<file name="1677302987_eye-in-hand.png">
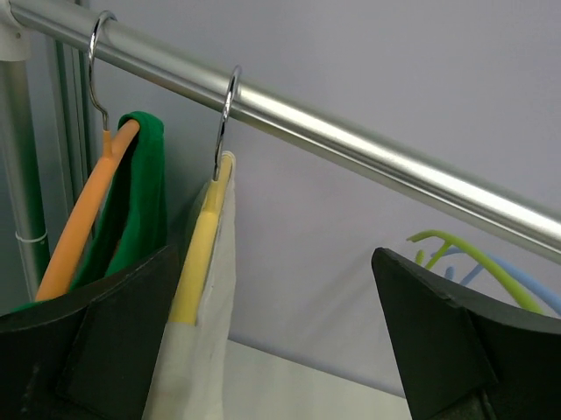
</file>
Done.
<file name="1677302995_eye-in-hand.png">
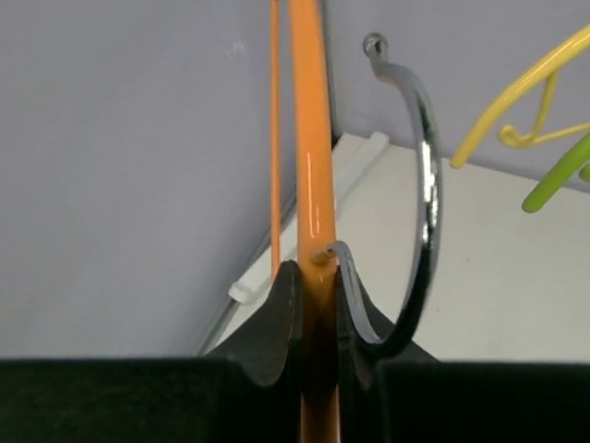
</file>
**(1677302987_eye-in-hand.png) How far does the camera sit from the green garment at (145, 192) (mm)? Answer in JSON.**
{"result_mm": 278}

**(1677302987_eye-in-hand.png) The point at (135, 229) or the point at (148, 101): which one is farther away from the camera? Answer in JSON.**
{"result": "point at (148, 101)"}

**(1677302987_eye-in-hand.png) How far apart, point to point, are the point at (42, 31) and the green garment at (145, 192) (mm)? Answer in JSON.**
{"result_mm": 132}

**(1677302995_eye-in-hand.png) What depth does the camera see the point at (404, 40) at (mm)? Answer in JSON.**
{"result_mm": 646}

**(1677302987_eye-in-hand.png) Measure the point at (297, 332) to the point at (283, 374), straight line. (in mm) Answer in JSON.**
{"result_mm": 94}

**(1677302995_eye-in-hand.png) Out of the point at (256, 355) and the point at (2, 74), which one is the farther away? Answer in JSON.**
{"result": "point at (2, 74)"}

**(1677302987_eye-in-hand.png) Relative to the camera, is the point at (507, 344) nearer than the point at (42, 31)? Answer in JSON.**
{"result": true}

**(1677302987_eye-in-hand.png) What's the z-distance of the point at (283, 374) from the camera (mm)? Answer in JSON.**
{"result_mm": 629}

